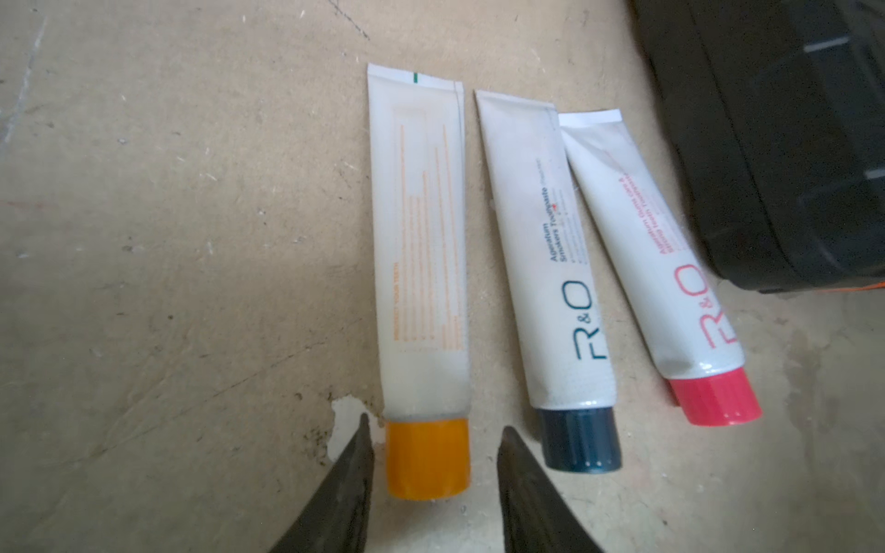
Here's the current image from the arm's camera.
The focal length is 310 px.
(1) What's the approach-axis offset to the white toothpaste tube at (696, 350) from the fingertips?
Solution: 4.1 centimeters.
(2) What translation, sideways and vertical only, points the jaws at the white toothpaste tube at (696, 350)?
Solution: 10.9 centimeters right, 0.1 centimeters up.
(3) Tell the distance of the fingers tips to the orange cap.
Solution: 0.6 centimeters.
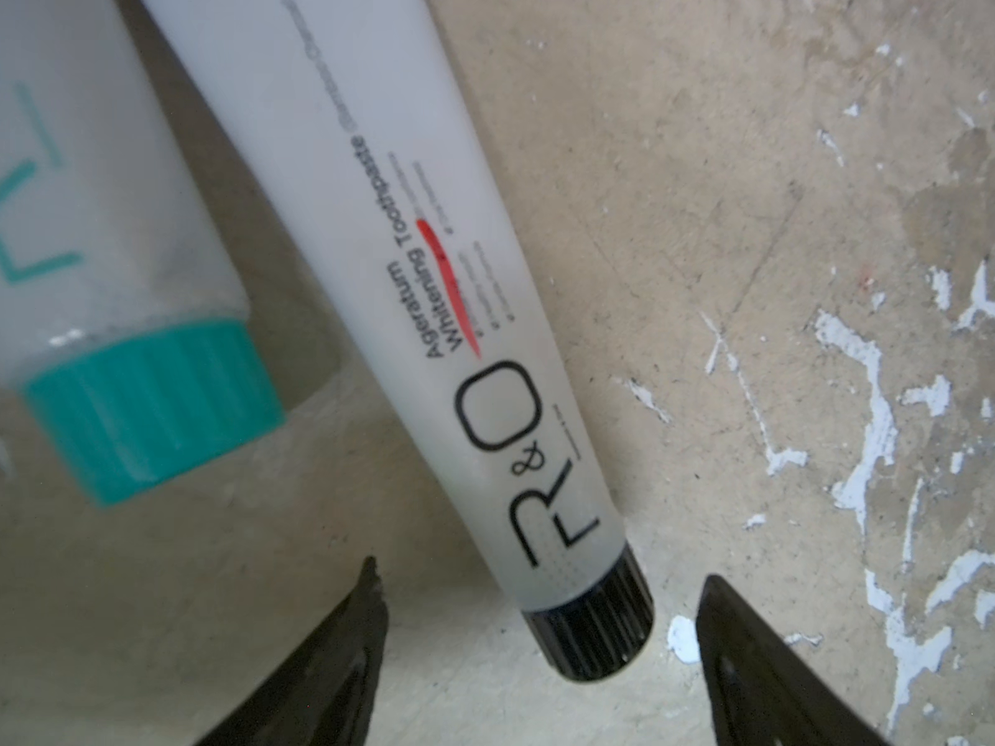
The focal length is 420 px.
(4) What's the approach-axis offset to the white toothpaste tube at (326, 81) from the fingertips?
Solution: 2.6 centimeters.
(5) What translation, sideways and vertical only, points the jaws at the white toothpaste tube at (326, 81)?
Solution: 4.0 centimeters left, 9.7 centimeters up.
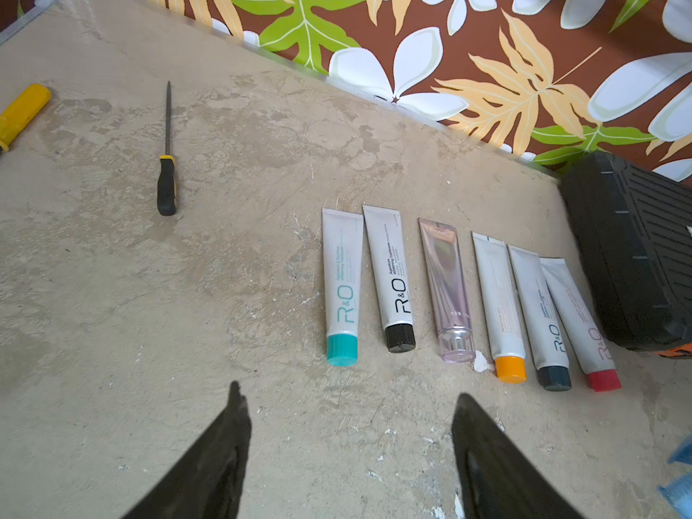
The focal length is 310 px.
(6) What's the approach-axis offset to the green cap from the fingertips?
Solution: 13.8 centimeters.
